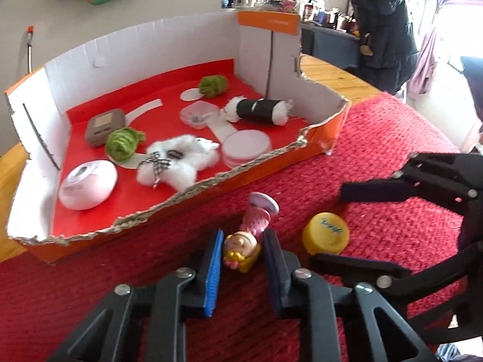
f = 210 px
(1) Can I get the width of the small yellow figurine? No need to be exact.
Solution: 2 cm
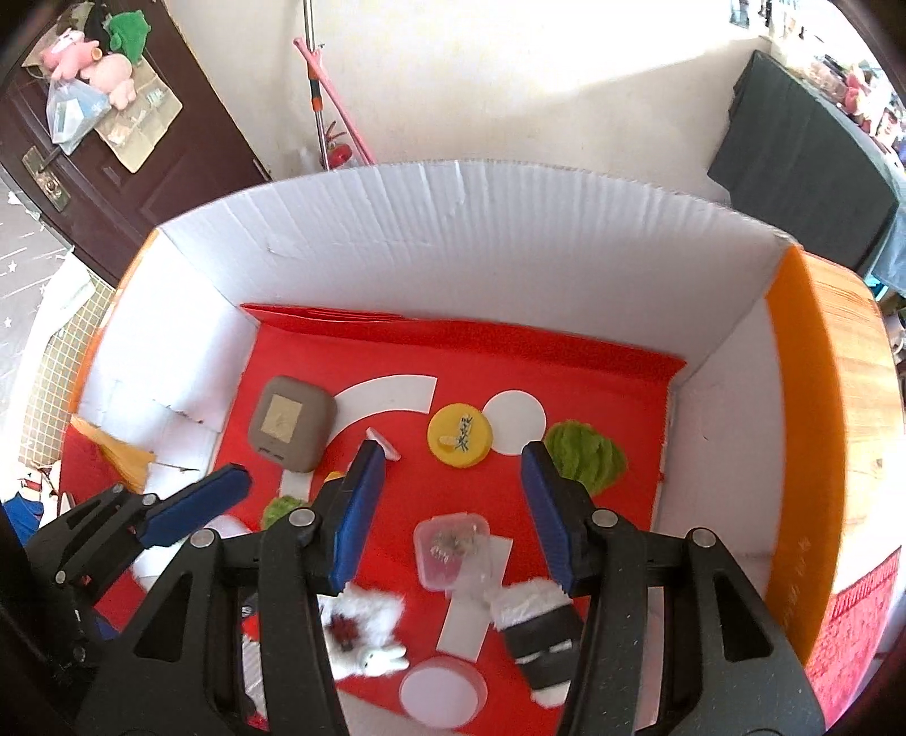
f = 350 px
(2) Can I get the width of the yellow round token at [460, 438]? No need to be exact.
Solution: 3 cm
